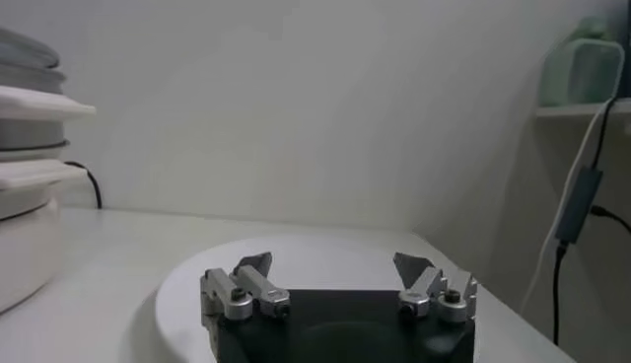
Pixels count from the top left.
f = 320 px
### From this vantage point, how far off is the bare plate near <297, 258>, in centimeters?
45.4 centimeters.

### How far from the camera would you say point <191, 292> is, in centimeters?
31.7 centimeters.

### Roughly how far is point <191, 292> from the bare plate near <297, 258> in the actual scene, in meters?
0.167 meters.

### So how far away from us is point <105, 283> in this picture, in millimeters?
357 millimeters.

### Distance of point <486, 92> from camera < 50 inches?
Yes.

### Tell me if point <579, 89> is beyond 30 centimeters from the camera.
Yes.

